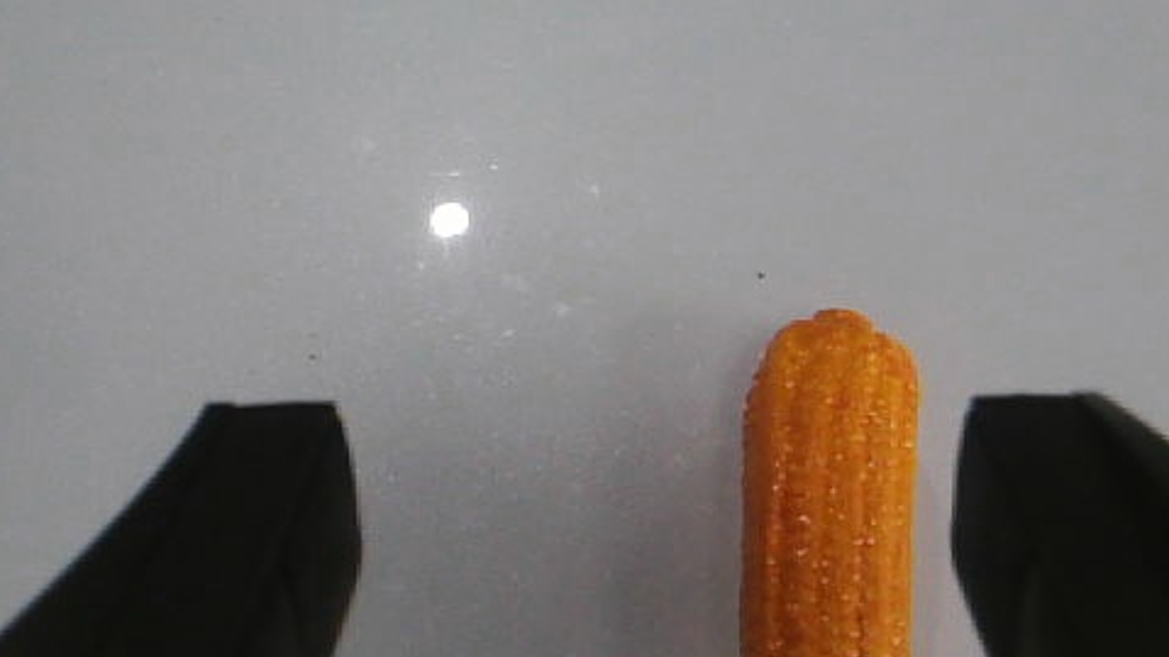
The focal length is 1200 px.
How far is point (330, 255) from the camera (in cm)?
38.9
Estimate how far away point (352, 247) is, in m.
0.391
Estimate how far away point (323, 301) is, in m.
0.380
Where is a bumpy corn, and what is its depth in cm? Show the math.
Pixel: (833, 401)
Opposite edges: (745, 543), (911, 546)
Apparent size = √((911 − 745)² + (546 − 543)²) = 166 px
Real size ≈ 4.1 cm
Distance from the camera = focal length × real size / apparent size = 1200 × 4.1 / 166 = 29.6 cm
